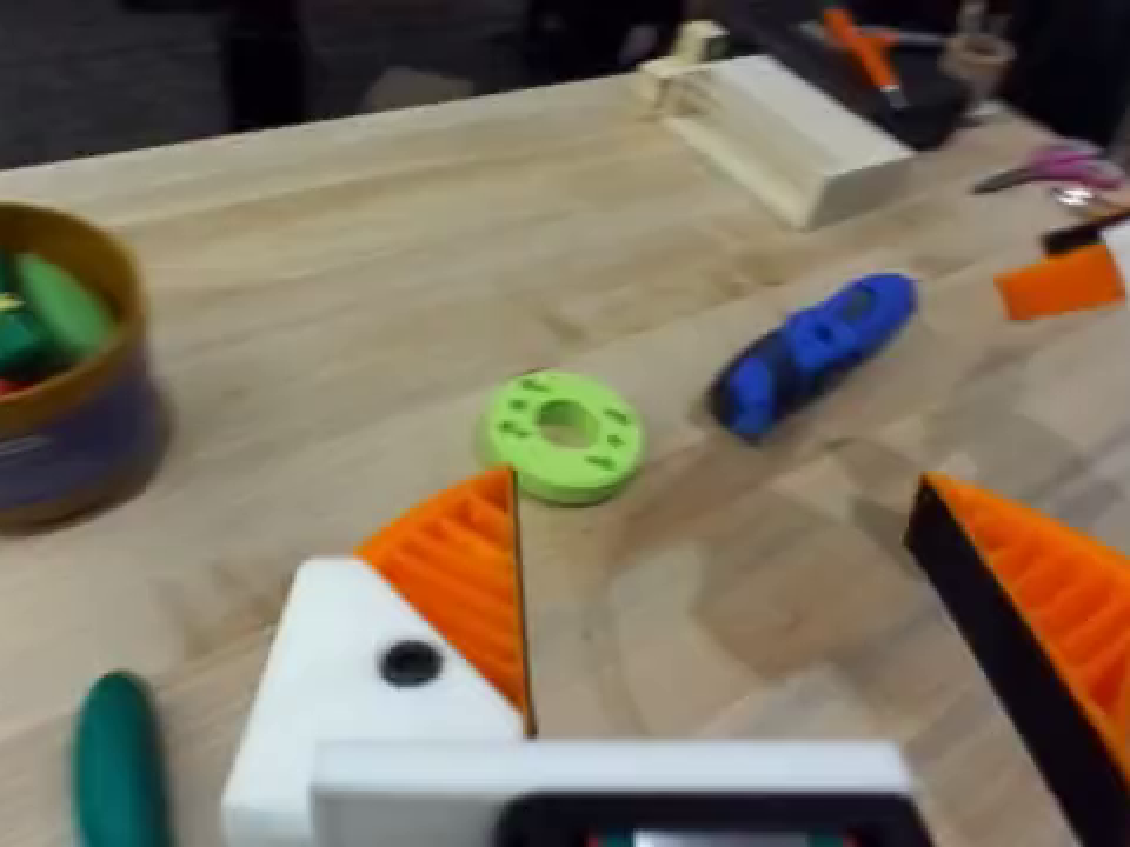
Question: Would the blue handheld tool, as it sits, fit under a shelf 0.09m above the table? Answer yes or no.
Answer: yes

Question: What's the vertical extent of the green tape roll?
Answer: 0.022m

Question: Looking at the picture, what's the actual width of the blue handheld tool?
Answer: 0.047m

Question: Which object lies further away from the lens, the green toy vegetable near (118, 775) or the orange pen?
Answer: the orange pen

